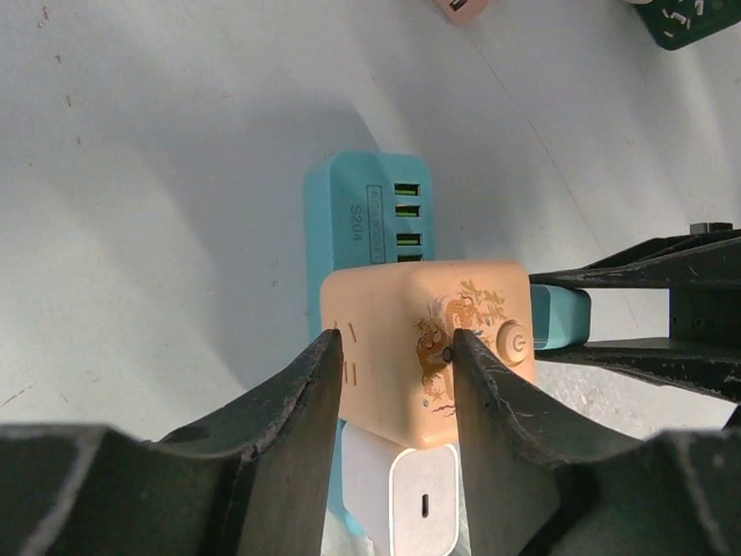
**Reading the image line by line, starting at the top like a page of text, which of the white charger or the power strip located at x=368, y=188 comes later? Answer in JSON.**
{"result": "the white charger"}

**Trimming the image from the top edge downward, which of the white charger or the power strip stays visible longer? Answer in JSON.**
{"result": "the white charger"}

